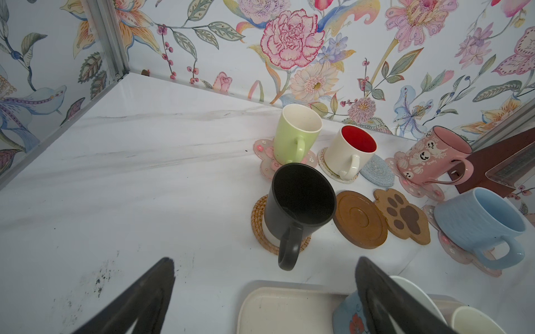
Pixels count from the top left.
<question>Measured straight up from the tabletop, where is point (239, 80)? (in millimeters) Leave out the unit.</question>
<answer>25</answer>
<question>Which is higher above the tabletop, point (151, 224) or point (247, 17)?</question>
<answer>point (247, 17)</answer>
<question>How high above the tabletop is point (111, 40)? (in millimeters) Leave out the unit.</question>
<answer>56</answer>
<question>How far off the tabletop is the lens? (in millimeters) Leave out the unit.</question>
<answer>292</answer>
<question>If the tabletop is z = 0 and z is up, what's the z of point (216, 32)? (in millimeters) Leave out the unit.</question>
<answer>125</answer>
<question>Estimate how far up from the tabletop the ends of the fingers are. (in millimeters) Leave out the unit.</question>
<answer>191</answer>
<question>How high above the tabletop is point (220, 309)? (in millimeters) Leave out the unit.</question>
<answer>0</answer>
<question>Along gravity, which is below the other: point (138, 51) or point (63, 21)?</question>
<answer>point (138, 51)</answer>
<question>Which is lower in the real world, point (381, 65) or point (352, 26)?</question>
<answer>point (381, 65)</answer>
